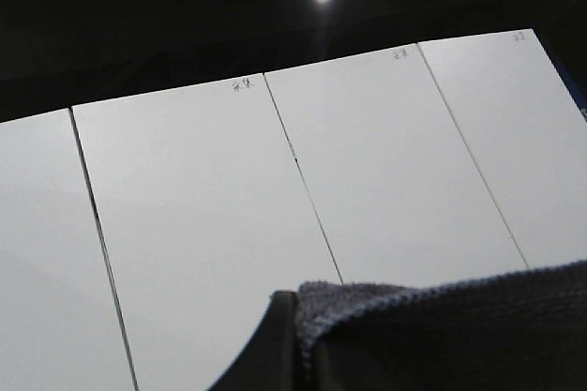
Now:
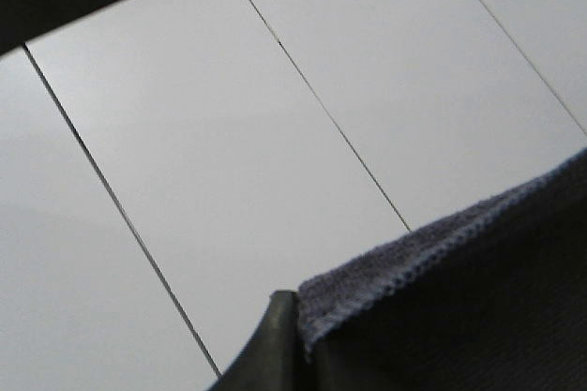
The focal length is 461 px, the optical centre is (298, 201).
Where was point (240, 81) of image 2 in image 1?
[253, 185]
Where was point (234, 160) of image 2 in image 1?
[229, 256]
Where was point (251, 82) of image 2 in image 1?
[262, 189]
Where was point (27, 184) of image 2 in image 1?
[33, 236]
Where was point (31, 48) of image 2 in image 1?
[75, 113]
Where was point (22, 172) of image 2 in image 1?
[32, 224]
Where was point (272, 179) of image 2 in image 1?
[259, 282]
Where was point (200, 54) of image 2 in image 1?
[223, 154]
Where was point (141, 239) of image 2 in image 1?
[123, 312]
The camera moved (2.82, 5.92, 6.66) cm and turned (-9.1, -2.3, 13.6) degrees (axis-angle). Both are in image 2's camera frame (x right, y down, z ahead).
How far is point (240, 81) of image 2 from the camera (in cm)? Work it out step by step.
Same point in image 1: (253, 185)
Lens distortion: small
Corrected for the turn = (253, 185) rotated by (9.1, 2.3, -13.6) degrees = (260, 121)
Shift in y = 121 - 81 = 40 px
Pixels from centre = 121 - 201 = -80 px
Depth = (focal length * move down - pixels from centre * move ahead) / shift = (461 * 5.92 - (-80) * 6.66) / 40 = (2729.12 - (-532.8)) / 40 = 3261.92 / 40 = 81.5 cm
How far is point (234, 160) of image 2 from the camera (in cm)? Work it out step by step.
Same point in image 1: (229, 256)
Lens distortion: small
Corrected for the turn = (229, 256) rotated by (9.1, 2.3, -13.6) degrees = (254, 195)
Shift in y = 195 - 160 = 35 px
Pixels from centre = 195 - 201 = -6 px
Depth = (focal length * move down - pixels from centre * move ahead) / shift = (461 * 5.92 - (-6) * 6.66) / 35 = (2729.12 - (-39.96)) / 35 = 2769.08 / 35 = 79.1 cm
